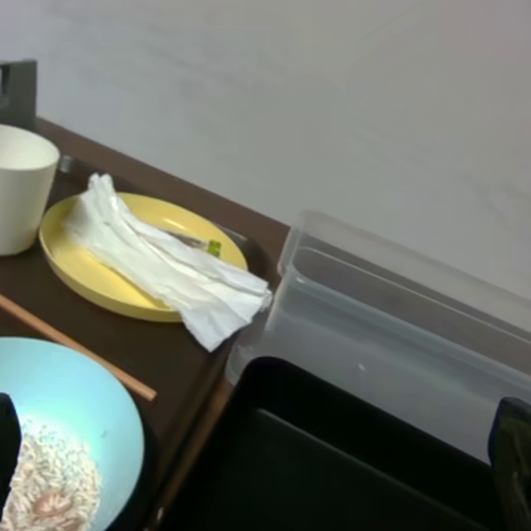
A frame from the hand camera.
Straight-line range from the fingertips to the white cup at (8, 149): 36 cm.
In the photo, the round yellow plate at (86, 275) is found to the left of the gripper.
The round yellow plate is at a depth of 39 cm.
